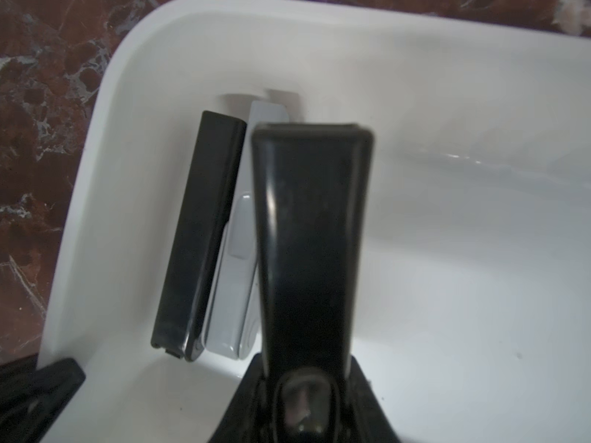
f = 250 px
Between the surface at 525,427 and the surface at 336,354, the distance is 17.1 centimeters.
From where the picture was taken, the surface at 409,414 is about 15.7 centimeters away.
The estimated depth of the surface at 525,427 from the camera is 14.6 centimeters.
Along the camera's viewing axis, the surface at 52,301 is 12.2 centimeters out.
